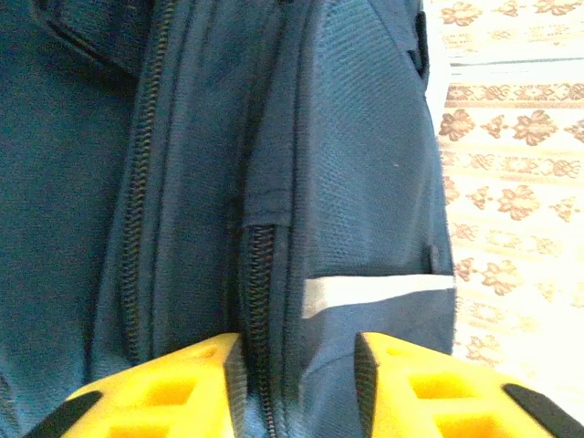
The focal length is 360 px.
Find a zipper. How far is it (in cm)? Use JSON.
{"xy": [152, 66], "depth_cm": 7.9}
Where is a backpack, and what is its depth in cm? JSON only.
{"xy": [250, 191], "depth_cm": 8.3}
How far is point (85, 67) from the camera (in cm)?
8.2
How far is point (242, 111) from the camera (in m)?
0.088
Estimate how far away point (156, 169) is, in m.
0.078
